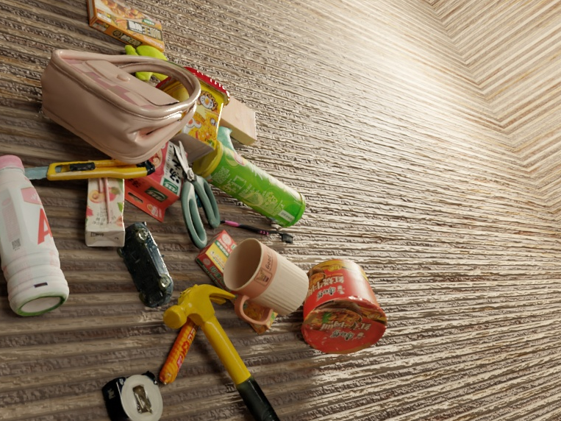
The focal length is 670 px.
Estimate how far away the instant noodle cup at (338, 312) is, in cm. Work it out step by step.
Edges: (342, 258), (342, 353)
Actual span parallel to the image plane ≈ 15.9 cm
Apparent span = 353 - 258 = 95 px
Depth = focal length * actual span / apparent span = 670 * 15.9 / 95 = 112.1 cm
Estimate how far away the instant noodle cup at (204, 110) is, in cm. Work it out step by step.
Edges: (168, 77), (210, 151)
Actual span parallel to the image plane ≈ 14.3 cm
Apparent span = sqrt((210 - 168)^2 + (151 - 77)^2) = 85 px
Depth = focal length * actual span / apparent span = 670 * 14.3 / 85 = 112.7 cm
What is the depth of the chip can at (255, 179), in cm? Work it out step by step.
Edges: (204, 156), (301, 218)
Actual span parallel to the image plane ≈ 20.2 cm
Apparent span = sqrt((301 - 204)^2 + (218 - 156)^2) = 115 px
Depth = focal length * actual span / apparent span = 670 * 20.2 / 115 = 117.7 cm
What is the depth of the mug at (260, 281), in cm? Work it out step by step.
Edges: (228, 257), (301, 305)
Actual span parallel to the image plane ≈ 13.2 cm
Apparent span = sqrt((301 - 228)^2 + (305 - 257)^2) = 87 px
Depth = focal length * actual span / apparent span = 670 * 13.2 / 87 = 101.7 cm
